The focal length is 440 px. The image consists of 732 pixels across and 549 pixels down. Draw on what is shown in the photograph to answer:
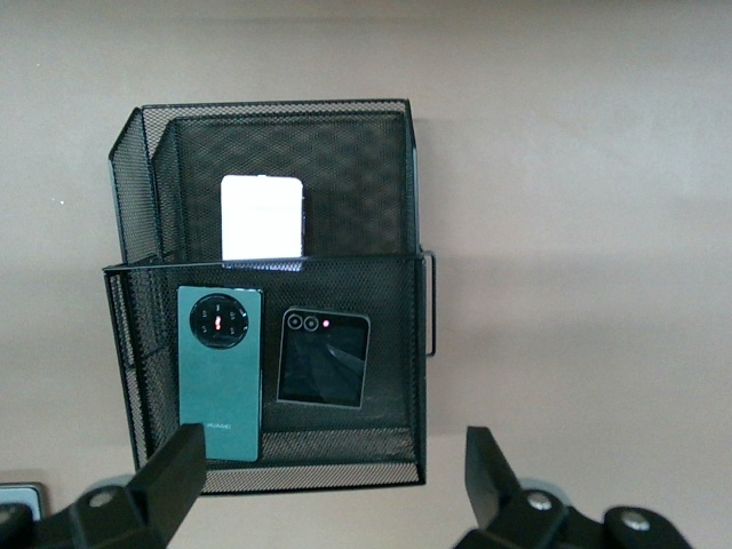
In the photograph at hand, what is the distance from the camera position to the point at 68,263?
19.17 inches

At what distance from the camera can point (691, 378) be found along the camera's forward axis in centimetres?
53.0

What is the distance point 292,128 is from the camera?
18.33 inches

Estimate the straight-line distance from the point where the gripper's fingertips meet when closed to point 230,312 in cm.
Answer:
22.1

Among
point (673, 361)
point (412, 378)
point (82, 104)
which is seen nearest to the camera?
point (412, 378)

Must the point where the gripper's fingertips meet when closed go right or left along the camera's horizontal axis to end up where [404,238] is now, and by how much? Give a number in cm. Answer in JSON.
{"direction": "right", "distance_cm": 5.0}

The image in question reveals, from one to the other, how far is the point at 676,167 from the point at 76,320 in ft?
2.278

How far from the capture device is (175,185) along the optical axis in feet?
1.519

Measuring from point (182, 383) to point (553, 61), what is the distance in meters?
0.481

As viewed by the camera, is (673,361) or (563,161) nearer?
(563,161)

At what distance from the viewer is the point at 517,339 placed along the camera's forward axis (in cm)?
51.6

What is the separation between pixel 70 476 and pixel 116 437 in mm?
79

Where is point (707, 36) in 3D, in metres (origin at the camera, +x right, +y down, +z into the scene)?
(0.354, -0.252, 0.461)

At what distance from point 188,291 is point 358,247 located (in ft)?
0.641

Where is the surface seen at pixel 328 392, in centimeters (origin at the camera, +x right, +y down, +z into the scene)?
(-3.4, 9.7, 37.0)

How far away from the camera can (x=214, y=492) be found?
14.69 inches

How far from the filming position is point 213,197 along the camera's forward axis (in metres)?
0.478

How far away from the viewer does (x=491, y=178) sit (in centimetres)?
48.2

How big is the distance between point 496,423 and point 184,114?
48.6 centimetres

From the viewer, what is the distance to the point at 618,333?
517mm

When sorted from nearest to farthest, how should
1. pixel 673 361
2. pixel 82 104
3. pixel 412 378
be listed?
pixel 412 378 < pixel 82 104 < pixel 673 361

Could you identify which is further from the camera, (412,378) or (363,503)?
(363,503)

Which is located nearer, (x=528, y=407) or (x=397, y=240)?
(x=397, y=240)

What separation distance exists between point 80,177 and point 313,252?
262 mm

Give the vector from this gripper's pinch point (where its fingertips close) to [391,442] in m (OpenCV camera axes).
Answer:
(0.033, 0.101, 0.265)

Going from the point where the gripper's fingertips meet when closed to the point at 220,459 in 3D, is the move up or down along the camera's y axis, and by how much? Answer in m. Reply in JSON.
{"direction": "down", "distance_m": 0.100}

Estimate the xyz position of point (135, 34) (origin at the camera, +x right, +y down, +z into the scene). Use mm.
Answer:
(-238, -247, 447)
